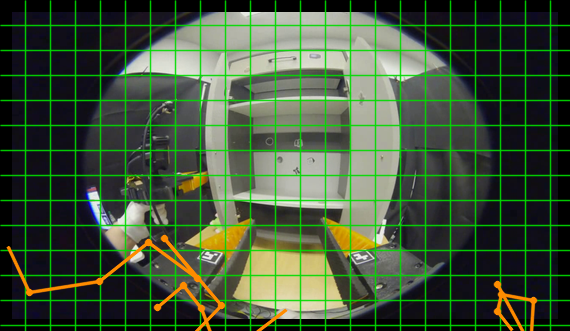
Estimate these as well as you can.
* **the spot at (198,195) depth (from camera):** 93.5 centimeters
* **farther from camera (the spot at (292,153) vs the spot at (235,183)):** the spot at (292,153)
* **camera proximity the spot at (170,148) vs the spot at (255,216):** the spot at (255,216)
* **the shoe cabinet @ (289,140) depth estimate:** 76.2 centimeters
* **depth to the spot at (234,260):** 7.0 centimeters
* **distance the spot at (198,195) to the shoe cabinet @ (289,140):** 87.1 centimeters
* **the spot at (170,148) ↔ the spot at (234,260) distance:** 123.0 centimeters
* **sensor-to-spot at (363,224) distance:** 25.4 centimeters
